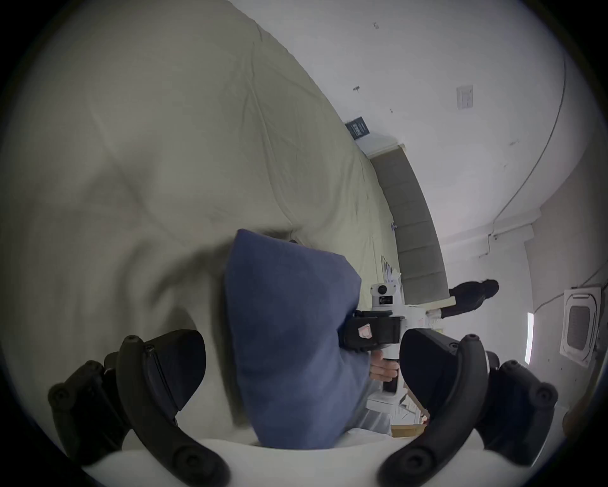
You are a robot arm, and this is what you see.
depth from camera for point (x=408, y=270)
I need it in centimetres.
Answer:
96.4 cm
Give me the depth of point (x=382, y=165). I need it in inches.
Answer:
46.5 in
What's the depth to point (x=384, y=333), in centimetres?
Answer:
14.3 cm
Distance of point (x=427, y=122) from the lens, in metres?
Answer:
0.967 m
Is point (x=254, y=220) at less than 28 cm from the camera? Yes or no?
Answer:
yes
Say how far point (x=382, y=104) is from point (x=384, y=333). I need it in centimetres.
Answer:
132.1 cm
